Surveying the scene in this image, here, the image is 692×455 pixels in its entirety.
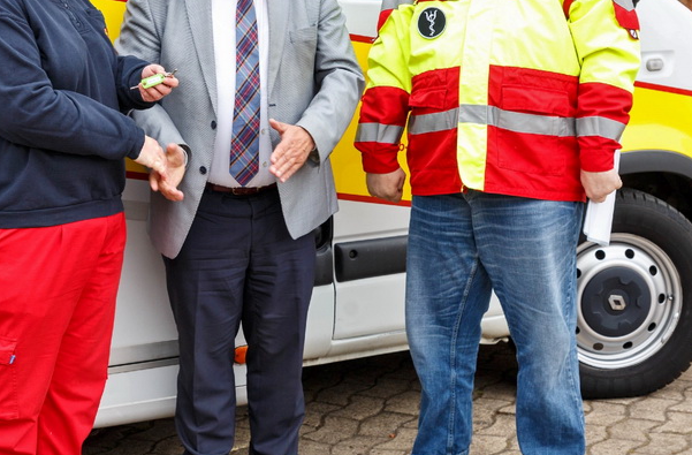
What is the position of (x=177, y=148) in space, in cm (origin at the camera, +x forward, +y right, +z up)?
(386, -43, 20)

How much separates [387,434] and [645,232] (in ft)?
3.72

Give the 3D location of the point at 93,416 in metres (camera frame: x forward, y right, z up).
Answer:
(3.96, -0.65, -0.49)

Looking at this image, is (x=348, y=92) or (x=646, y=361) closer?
(x=348, y=92)

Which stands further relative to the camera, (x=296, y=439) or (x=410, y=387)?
(x=410, y=387)

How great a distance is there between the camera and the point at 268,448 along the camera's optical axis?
4309mm

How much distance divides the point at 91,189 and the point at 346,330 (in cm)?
132

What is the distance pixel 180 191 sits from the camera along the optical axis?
395 cm

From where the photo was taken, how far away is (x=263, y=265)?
4.16 metres

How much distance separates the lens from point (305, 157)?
4.02 m

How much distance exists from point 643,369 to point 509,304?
1.23 m

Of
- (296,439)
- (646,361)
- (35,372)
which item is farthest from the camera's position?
(646,361)

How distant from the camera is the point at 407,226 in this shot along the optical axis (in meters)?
4.88

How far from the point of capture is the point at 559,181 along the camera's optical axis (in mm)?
4149

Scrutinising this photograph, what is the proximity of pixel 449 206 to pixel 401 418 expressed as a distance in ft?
3.74

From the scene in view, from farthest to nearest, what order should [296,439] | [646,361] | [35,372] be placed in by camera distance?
[646,361]
[296,439]
[35,372]

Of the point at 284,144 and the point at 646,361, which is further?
the point at 646,361

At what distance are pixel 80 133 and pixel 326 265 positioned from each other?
1306mm

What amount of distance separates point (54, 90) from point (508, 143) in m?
1.26

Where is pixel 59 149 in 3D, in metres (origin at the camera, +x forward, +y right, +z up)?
(3.54, -0.67, 0.18)

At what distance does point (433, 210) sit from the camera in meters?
4.35

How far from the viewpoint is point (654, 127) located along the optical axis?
526 centimetres

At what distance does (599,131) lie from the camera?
403 centimetres
